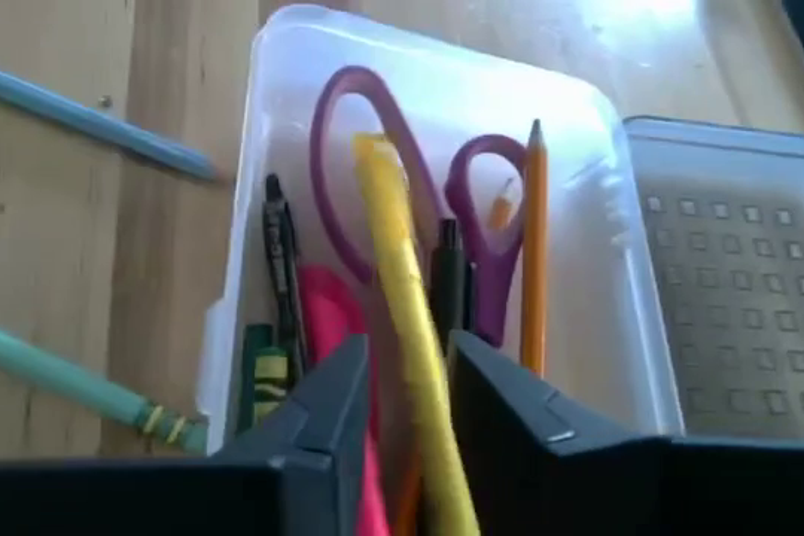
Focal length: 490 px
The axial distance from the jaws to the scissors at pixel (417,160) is seven centimetres.
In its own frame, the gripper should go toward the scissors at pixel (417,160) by one centimetre right and three centimetres up.
